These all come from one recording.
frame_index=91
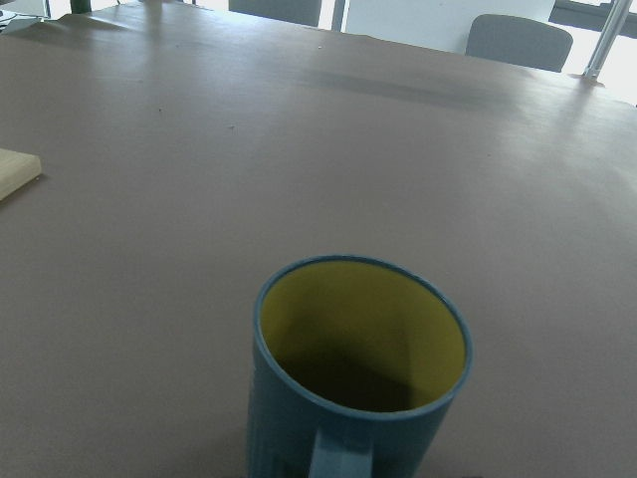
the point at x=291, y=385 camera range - 142 millimetres
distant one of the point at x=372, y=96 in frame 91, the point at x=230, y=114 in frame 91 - the point at x=372, y=96 in frame 91
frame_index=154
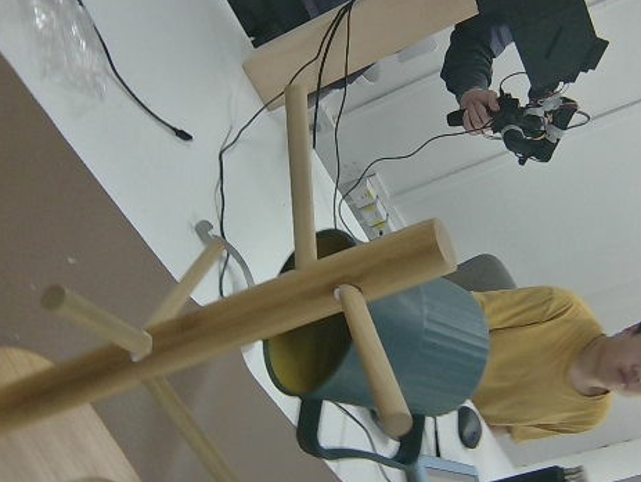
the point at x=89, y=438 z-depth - 396 millimetres
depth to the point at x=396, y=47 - 960 millimetres
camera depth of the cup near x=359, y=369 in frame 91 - 224 millimetres
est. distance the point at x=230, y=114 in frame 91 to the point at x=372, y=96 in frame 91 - 274 millimetres
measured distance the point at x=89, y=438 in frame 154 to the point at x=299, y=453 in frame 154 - 253 millimetres
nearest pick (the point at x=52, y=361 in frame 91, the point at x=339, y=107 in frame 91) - the point at x=52, y=361 in frame 91
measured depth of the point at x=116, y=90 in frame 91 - 609 millimetres
